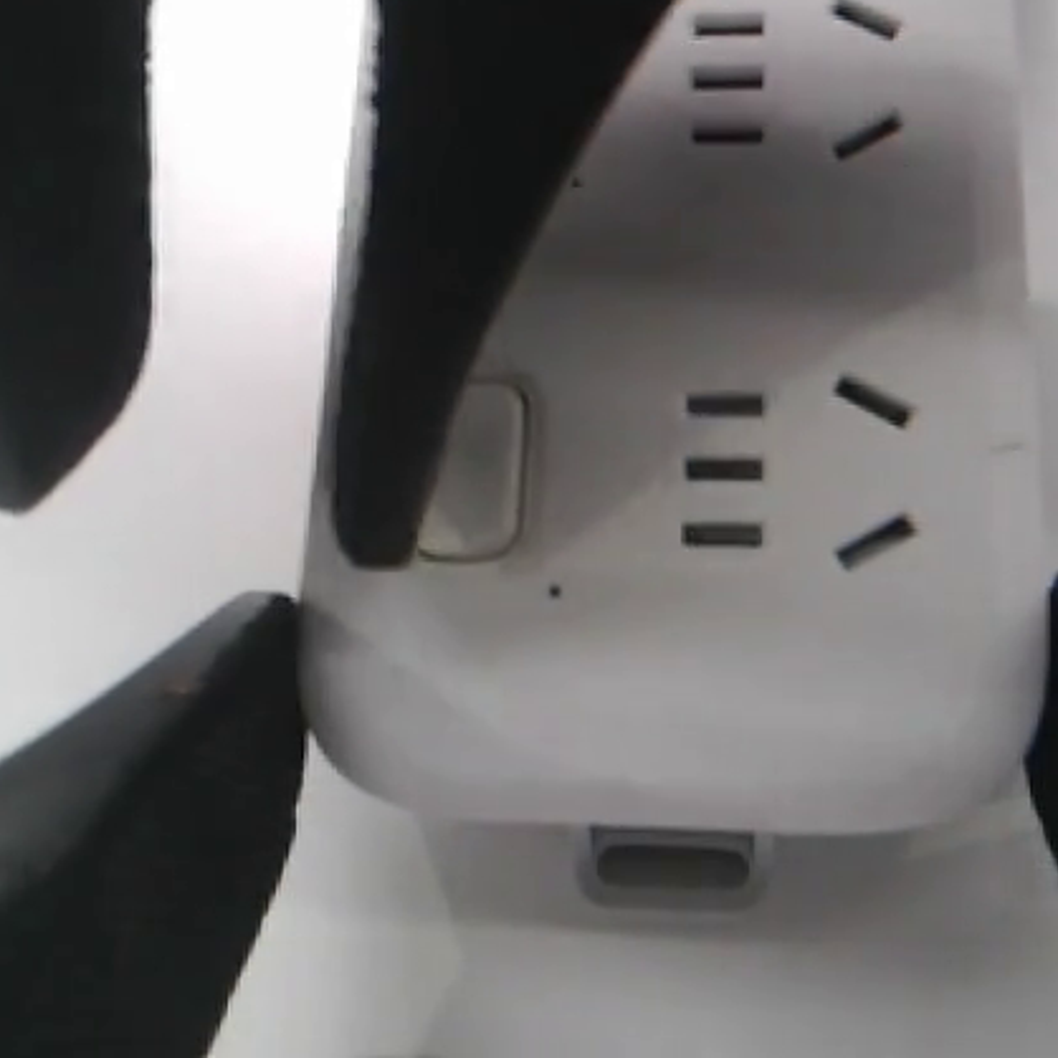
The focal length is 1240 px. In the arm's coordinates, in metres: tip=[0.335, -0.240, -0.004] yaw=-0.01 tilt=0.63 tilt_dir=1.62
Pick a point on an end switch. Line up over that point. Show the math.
End switch: at (489, 469)
Spot straight below the gripper: (673, 725)
Error right in the picture ~ -0.016 m
Error up in the picture ~ 0.023 m
Picture right, in the arm's axes = (cos(yaw), sin(yaw)) = (cos(-0.01), sin(-0.01)) = (1.000, -0.010)
Picture up, in the arm's axes = (-sin(yaw), cos(yaw)) = (0.010, 1.000)
Move = error right * picture right + error up * picture up = -0.016 * (1.000, -0.010) + 0.023 * (0.010, 1.000) = (-0.016, 0.023) m
Target = tip + move = (0.335, -0.240) + (-0.016, 0.023) = (0.319, -0.217) m
Length of the move = sqrt((-0.016)**2 + 0.023**2) = 0.028 m
Lined up before the move (within 0.02 m)? 0.028 >= 0.02, so no
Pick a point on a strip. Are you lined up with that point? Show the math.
Strip: at (687, 682)
Spot straight below the gripper: (673, 725)
Error right in the picture ~ 0.002 m
Error up in the picture ~ 0.003 m
Picture right, in the arm's axes = (cos(yaw), sin(yaw)) = (cos(-0.01), sin(-0.01)) = (1.000, -0.010)
Picture up, in the arm's axes = (-sin(yaw), cos(yaw)) = (0.010, 1.000)
Move = error right * picture right + error up * picture up = 0.002 * (1.000, -0.010) + 0.003 * (0.010, 1.000) = (0.002, 0.003) m
Target = tip + move = (0.335, -0.240) + (0.002, 0.003) = (0.337, -0.237) m
Length of the move = sqrt(0.002**2 + 0.003**2) = 0.004 m
Lined up (within 0.02 m)? 0.004 < 0.02, so yes
